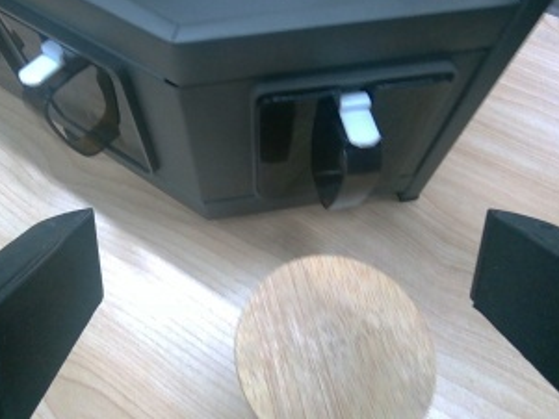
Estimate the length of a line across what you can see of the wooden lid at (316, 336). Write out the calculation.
True span ≈ 6.6 cm
Opposite edges: (234, 336), (429, 336)
Span in pixels = 429 − 234 = 195 px
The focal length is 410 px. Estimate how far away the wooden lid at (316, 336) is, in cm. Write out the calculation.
Depth = focal length × true span / span in pixels = 410 × 6.6 / 195 = 13.9 cm
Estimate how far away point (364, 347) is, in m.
0.134
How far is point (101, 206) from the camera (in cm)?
25.7
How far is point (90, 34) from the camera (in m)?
0.160
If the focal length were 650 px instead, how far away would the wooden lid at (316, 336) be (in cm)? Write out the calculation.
Depth = focal length × true span / span in pixels = 650 × 6.6 / 195 = 22.0 cm
